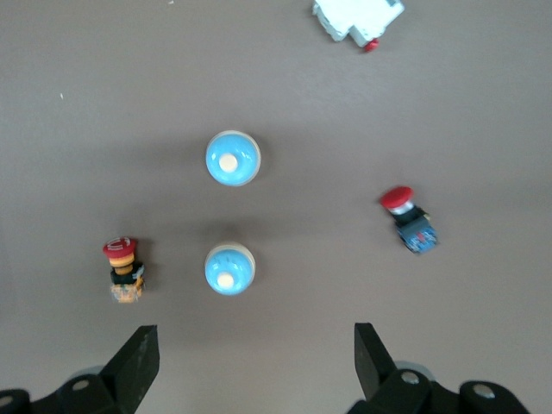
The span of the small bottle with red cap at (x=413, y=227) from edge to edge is 3.8 centimeters.
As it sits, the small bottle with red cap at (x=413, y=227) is 3.1 centimeters tall.
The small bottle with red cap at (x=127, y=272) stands 3.4 centimeters high.
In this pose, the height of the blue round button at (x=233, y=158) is 4.0 centimeters.
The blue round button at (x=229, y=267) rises 4.3 centimeters from the table.
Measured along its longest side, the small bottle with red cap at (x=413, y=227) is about 8.3 centimeters.
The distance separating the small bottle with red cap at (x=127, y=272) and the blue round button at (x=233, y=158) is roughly 20.5 centimeters.
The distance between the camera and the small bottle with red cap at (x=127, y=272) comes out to 42.0 centimeters.
